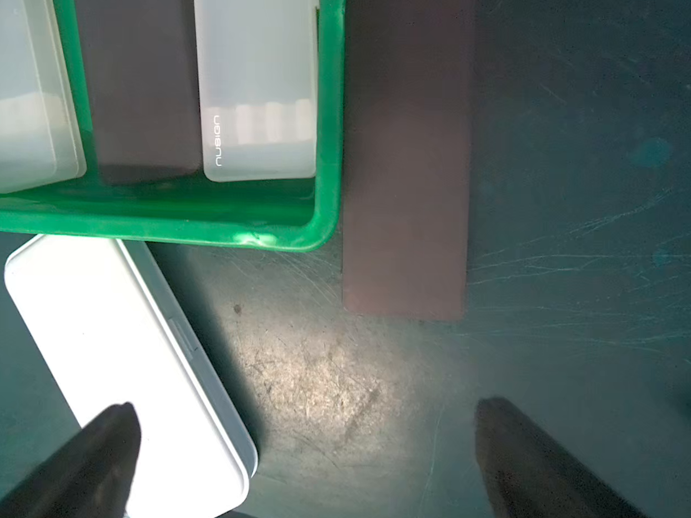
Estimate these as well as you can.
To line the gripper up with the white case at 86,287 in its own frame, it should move 13.7 cm to the left and 5.3 cm down.
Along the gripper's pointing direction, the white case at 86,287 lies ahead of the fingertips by 13.1 cm.
